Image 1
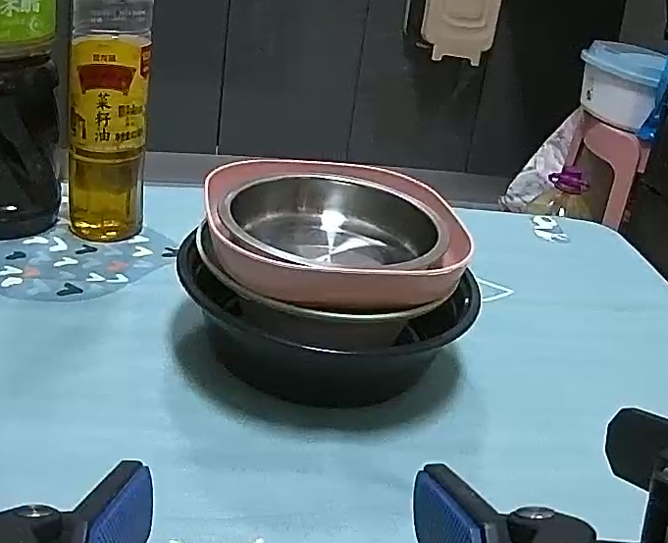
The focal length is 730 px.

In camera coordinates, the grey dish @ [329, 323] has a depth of 0.360 m.
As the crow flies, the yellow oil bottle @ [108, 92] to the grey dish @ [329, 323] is 0.235 m.
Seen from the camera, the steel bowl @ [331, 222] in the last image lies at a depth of 0.460 m.
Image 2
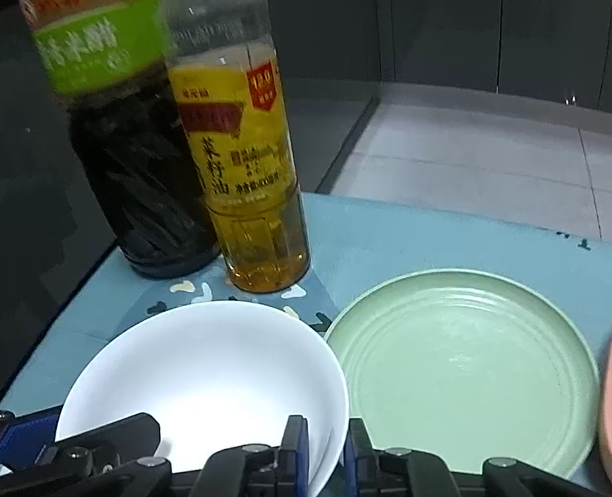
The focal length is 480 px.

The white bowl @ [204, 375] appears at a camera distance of 0.182 m.
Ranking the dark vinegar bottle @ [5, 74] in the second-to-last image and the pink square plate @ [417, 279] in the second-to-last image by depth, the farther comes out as the dark vinegar bottle.
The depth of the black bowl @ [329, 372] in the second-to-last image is 0.368 m.
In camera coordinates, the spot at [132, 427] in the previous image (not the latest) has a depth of 0.350 m.
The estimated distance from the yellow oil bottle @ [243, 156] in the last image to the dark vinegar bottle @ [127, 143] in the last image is 0.078 m.
